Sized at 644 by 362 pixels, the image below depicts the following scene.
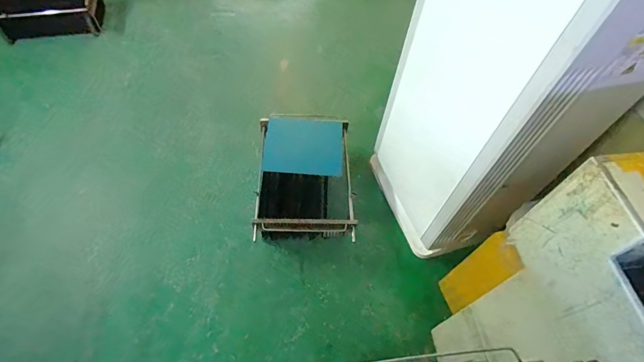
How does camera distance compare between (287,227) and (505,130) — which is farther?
(287,227)

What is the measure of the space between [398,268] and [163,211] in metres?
1.147

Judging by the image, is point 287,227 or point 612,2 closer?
point 612,2

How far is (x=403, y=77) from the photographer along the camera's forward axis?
1.383m

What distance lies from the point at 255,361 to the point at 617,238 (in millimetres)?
1235

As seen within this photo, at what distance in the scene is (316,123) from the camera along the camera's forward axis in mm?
1751

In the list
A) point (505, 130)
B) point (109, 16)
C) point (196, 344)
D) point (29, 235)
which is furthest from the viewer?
point (109, 16)

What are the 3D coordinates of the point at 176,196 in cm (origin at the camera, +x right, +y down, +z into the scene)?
(-72.3, 7.8, 174.6)

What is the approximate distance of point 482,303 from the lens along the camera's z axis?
3.100ft

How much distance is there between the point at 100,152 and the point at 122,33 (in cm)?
92.0

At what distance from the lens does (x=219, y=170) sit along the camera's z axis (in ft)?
5.959

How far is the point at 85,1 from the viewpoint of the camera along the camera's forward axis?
6.994 ft

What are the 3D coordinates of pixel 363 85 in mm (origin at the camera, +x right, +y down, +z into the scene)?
(247, -572, 2166)

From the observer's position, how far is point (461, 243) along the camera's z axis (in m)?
1.615

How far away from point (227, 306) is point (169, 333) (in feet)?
0.786

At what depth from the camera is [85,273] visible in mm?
1511

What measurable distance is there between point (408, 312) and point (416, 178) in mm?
569

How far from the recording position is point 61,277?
4.870ft

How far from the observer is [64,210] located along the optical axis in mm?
1640

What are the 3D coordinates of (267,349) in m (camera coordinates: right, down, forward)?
(-0.216, 0.664, 1.398)

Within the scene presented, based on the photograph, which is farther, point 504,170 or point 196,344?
point 196,344

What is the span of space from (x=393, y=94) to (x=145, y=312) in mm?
1350

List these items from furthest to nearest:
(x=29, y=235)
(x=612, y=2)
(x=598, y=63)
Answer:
(x=29, y=235) > (x=598, y=63) > (x=612, y=2)
